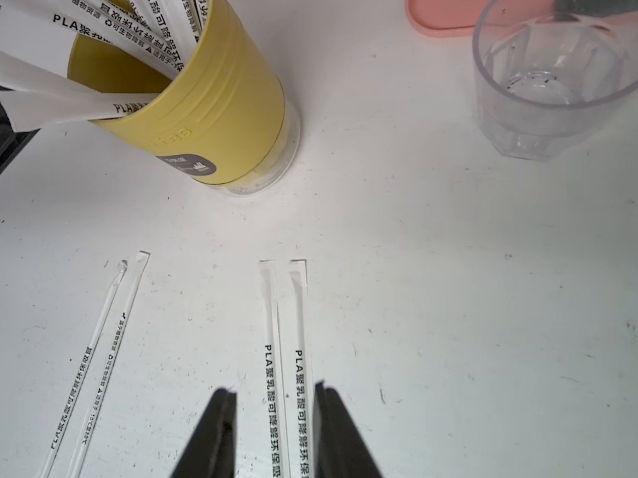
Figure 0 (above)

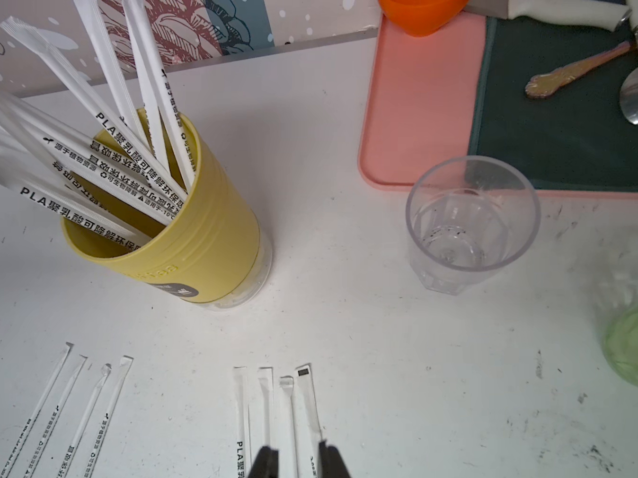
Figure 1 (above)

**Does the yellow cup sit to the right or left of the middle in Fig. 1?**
left

